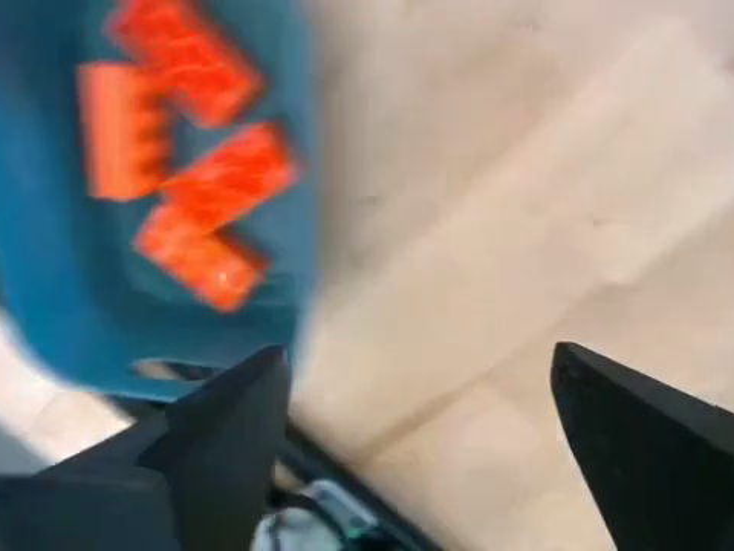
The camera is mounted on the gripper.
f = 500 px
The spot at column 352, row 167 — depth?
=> ~25.8 cm
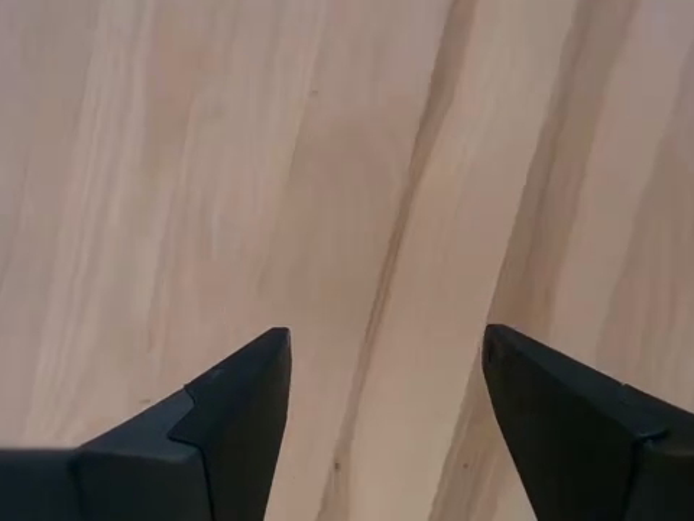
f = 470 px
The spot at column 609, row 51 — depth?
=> ~18.1 cm
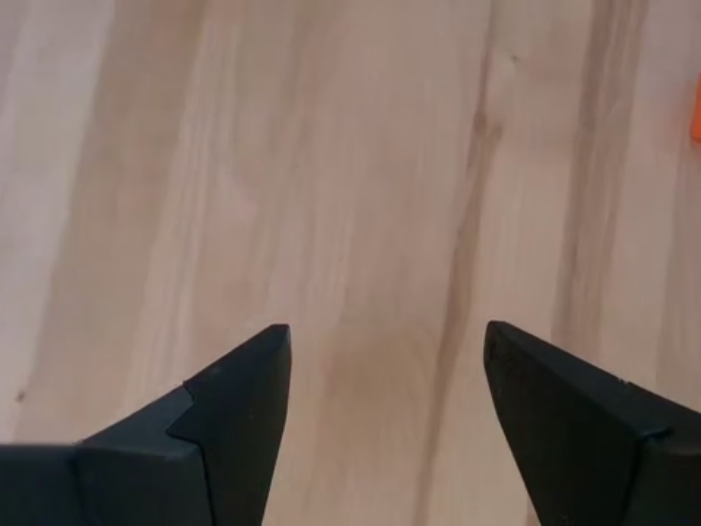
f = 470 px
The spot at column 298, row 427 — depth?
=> ~20.8 cm
